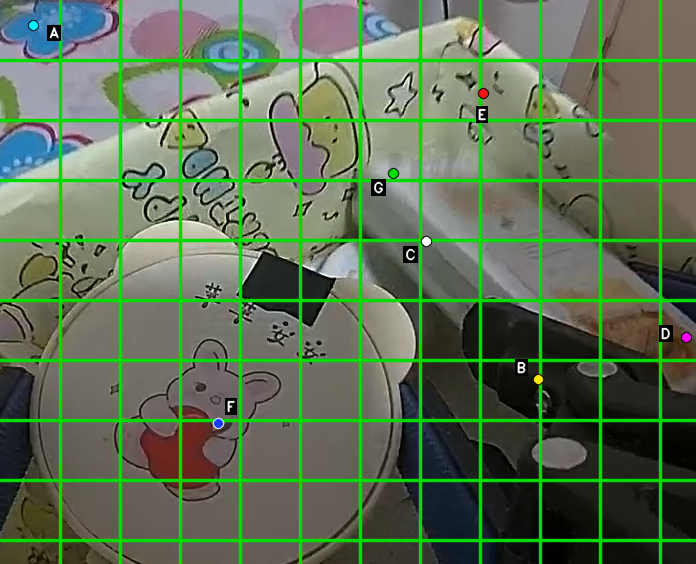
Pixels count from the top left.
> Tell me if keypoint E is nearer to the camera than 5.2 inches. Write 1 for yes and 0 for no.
0
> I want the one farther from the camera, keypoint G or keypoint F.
keypoint G
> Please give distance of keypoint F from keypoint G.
3.8 inches
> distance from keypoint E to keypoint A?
11.8 inches
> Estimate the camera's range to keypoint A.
12.5 inches
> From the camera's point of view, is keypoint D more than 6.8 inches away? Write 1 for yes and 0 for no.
0
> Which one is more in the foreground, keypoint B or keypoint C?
keypoint B
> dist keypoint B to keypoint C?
2.6 inches
